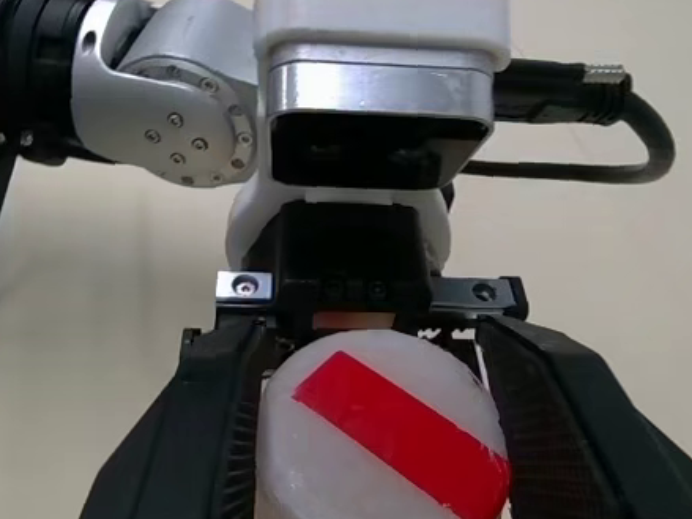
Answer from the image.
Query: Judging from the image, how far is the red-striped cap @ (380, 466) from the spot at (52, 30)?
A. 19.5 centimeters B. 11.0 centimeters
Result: A
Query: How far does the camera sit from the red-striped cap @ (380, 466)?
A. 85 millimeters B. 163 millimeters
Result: A
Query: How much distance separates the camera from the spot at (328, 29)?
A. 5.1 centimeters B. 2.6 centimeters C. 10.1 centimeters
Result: C
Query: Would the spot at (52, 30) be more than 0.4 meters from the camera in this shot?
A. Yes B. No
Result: B
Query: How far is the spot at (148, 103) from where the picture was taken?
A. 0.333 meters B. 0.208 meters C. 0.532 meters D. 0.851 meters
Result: B
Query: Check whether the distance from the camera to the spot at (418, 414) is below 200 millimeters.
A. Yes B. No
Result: A
